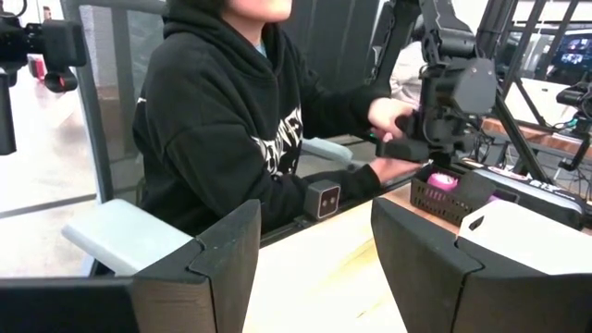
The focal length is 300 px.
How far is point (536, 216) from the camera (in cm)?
38.6
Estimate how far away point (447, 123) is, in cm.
41.0
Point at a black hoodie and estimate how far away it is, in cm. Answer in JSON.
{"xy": [222, 111], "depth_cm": 40.9}
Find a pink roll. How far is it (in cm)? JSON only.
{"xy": [441, 181], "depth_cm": 52.1}
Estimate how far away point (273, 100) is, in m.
0.51
